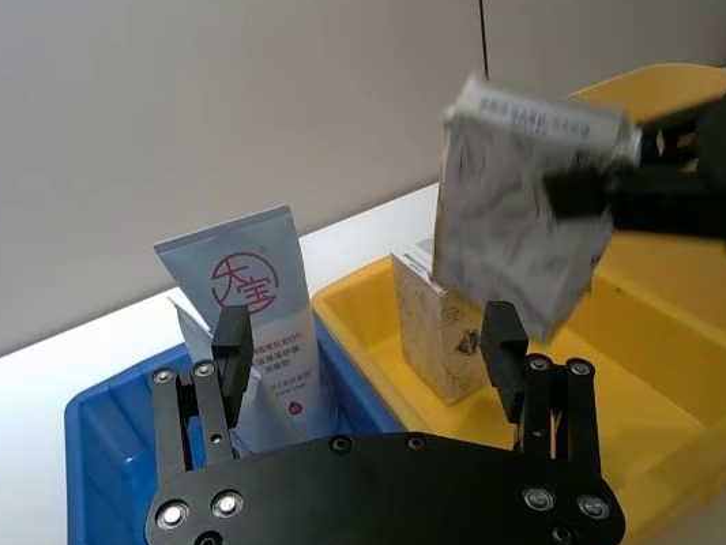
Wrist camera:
Report the point-to-point distance between the spot at pixel (149, 57) and the spot at pixel (548, 521). Answer in cm.
Answer:
About 46.7 cm apart.
From the camera's point of view, which is nearer: the spot at pixel (432, 346) or the spot at pixel (161, 48)?
Answer:
The spot at pixel (432, 346) is nearer the lens.
Estimate the distance between the camera and the spot at pixel (155, 379). Answer in cm.
Answer:
I'd estimate 15.2 cm.
